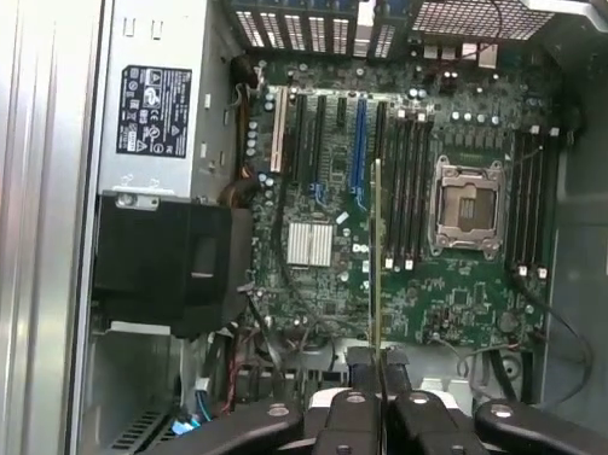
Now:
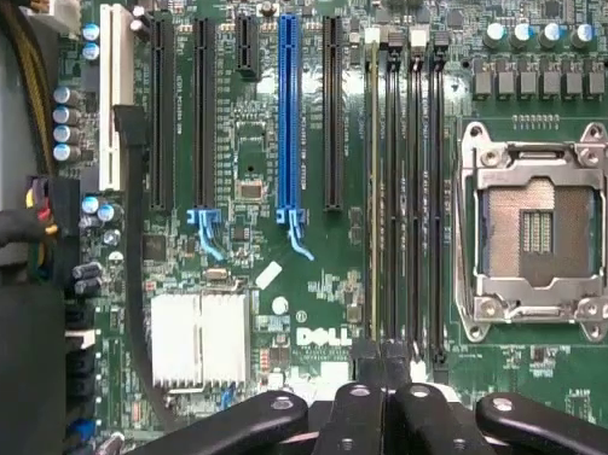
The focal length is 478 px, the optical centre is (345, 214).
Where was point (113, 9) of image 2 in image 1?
[283, 88]
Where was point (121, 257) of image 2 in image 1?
[272, 204]
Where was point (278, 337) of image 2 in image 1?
[344, 247]
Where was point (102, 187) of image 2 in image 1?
[271, 170]
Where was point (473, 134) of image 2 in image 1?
[442, 161]
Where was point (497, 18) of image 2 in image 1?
[457, 109]
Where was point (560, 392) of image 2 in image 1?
[472, 282]
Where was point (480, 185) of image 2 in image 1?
[443, 184]
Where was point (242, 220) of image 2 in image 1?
[331, 191]
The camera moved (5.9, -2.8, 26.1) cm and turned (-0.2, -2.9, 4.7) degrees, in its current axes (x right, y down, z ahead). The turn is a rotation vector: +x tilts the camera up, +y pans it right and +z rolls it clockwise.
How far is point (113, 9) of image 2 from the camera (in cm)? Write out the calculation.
In image 1: (283, 88)
Lens distortion: small
Corrected for the turn = (283, 88) rotated by (0.2, 2.9, -4.7) degrees = (297, 91)
Shift in x = 297 - 113 = 184 px
Pixels from centre = 297 - 345 = -48 px
Depth = (focal length * move right - pixels from centre * move ahead) / shift = (478 * 5.9 - (-48) * 26.1) / 184 = (2820.2 - (-1252.8)) / 184 = 4073 / 184 = 22.1 cm
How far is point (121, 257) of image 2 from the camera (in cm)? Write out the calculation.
In image 1: (272, 204)
Lens distortion: small
Corrected for the turn = (272, 204) rotated by (0.2, 2.9, -4.7) degrees = (296, 207)
Shift in x = 296 - 121 = 175 px
Pixels from centre = 296 - 345 = -49 px
Depth = (focal length * move right - pixels from centre * move ahead) / shift = (478 * 5.9 - (-49) * 26.1) / 175 = (2820.2 - (-1278.9)) / 175 = 4099.1 / 175 = 23.4 cm
